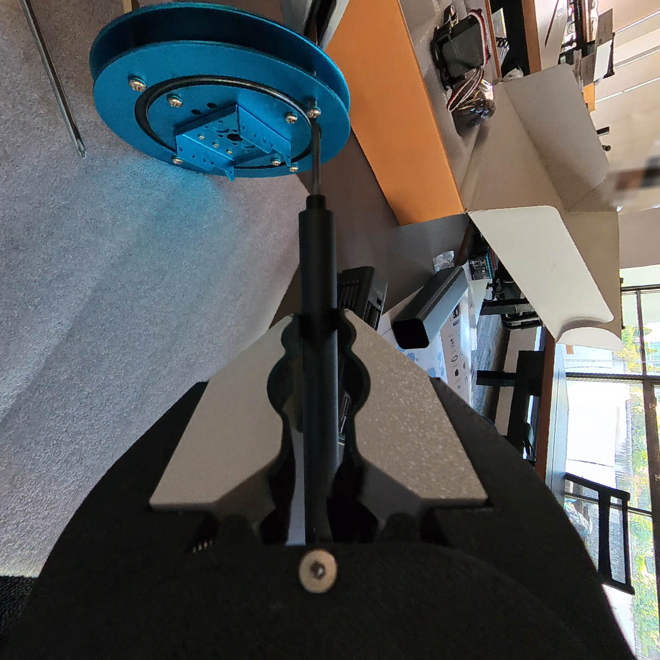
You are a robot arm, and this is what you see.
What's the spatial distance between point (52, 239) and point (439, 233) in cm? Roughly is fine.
around 53 centimeters
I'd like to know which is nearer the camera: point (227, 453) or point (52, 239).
point (227, 453)
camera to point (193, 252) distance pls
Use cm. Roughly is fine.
around 21 centimeters
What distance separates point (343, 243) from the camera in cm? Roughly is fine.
around 35 centimeters
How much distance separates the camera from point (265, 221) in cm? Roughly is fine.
around 26 centimeters
